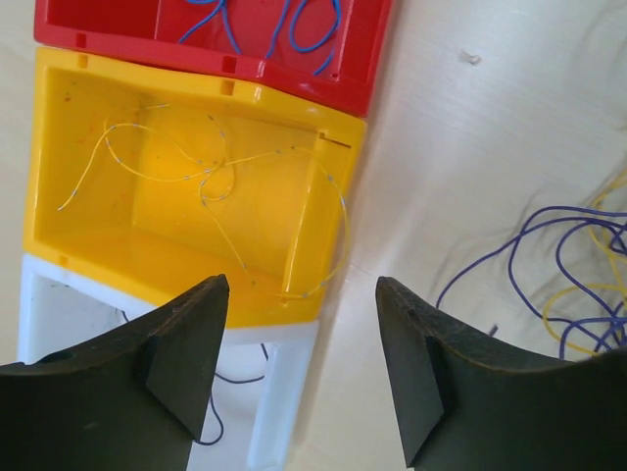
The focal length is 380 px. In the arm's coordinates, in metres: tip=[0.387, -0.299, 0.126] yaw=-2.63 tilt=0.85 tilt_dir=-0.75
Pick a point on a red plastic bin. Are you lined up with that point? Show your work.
Red plastic bin: at (153, 26)
Spot straight below the gripper: (360, 251)
Offset right in the picture ≈ -0.140 m
Offset up in the picture ≈ 0.152 m
Picture right, in the arm's axes = (cos(yaw), sin(yaw)) = (cos(-2.63), sin(-2.63)) = (-0.872, -0.490)
Picture up, in the arm's axes = (-sin(yaw), cos(yaw)) = (0.490, -0.872)
Move = offset right × picture right + offset up × picture up = -0.140 × (-0.872, -0.490) + 0.152 × (0.490, -0.872) = (0.197, -0.064) m
Goal = tip + move = (0.387, -0.299) + (0.197, -0.064) = (0.584, -0.363) m
Length of the move = √(0.197² + (-0.064)²) = 0.207 m
Lined up (within 0.02 m)? 0.207 ≥ 0.02, so no
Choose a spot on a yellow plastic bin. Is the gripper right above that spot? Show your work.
Yellow plastic bin: at (214, 176)
Spot straight below the gripper: (360, 251)
Offset right in the picture ≈ -0.102 m
Offset up in the picture ≈ 0.051 m
Picture right, in the arm's axes = (cos(yaw), sin(yaw)) = (cos(-2.63), sin(-2.63)) = (-0.872, -0.490)
Picture up, in the arm's axes = (-sin(yaw), cos(yaw)) = (0.490, -0.872)
Move = offset right × picture right + offset up × picture up = -0.102 × (-0.872, -0.490) + 0.051 × (0.490, -0.872) = (0.114, 0.006) m
Goal = tip + move = (0.387, -0.299) + (0.114, 0.006) = (0.501, -0.293) m
Length of the move = √(0.114² + 0.006²) = 0.114 m
Lined up (within 0.02 m)? 0.114 ≥ 0.02, so no
